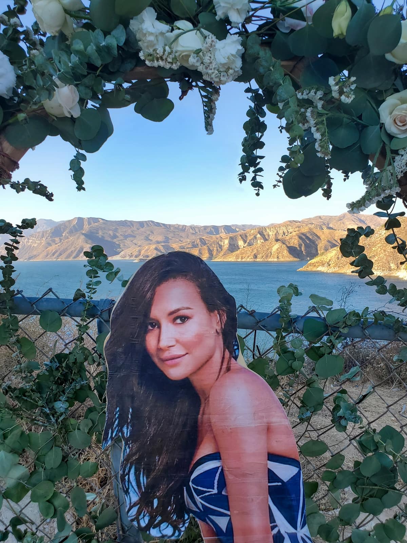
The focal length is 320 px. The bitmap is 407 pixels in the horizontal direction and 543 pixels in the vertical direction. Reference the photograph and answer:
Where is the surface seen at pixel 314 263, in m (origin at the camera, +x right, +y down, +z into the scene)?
(1.59, -0.11, 4.62)

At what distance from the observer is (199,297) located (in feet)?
2.26

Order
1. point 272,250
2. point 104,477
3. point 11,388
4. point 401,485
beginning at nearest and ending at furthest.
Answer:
point 11,388 → point 401,485 → point 104,477 → point 272,250

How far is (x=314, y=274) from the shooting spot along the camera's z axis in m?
5.30

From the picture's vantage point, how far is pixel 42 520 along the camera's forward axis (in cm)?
91

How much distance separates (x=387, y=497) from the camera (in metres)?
0.79

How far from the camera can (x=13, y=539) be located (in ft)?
4.02

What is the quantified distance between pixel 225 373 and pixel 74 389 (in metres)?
0.42

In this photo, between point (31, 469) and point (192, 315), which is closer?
point (192, 315)

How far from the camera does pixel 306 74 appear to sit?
1.96 feet

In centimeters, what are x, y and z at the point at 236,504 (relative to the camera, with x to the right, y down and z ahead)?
(7, 48, 66)

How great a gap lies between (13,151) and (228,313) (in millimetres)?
532

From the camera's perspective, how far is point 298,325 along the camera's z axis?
82 cm

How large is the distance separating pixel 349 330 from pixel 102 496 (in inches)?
43.8

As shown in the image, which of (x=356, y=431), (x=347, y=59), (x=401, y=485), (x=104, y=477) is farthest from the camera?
(x=356, y=431)

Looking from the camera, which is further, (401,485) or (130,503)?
(401,485)

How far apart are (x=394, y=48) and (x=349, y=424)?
2407 millimetres

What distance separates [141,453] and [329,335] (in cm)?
52

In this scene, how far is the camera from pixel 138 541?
900mm

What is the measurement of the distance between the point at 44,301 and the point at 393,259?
1.52m

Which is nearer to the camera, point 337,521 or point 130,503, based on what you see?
point 130,503

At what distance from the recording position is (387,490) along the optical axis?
81 cm

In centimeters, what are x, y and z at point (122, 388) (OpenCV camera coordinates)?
(-17, 25, 69)
